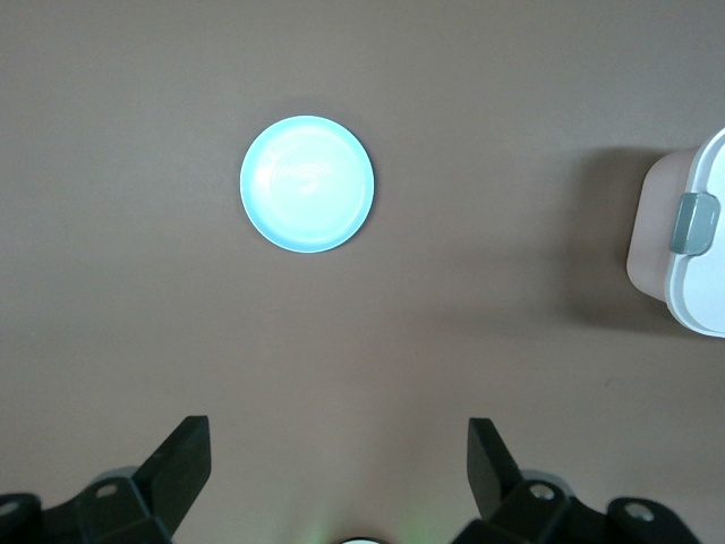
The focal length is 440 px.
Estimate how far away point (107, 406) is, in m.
0.69
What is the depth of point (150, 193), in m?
0.63
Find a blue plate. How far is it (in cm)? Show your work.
Location: (307, 183)
Edges: (306, 116), (306, 253)
Size in the image = 253 - 116 = 137 px
True size ≈ 18.7 cm
Distance = focal length * true size / size in the image = 440 * 18.7 / 137 = 60.1 cm
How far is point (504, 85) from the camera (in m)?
0.59
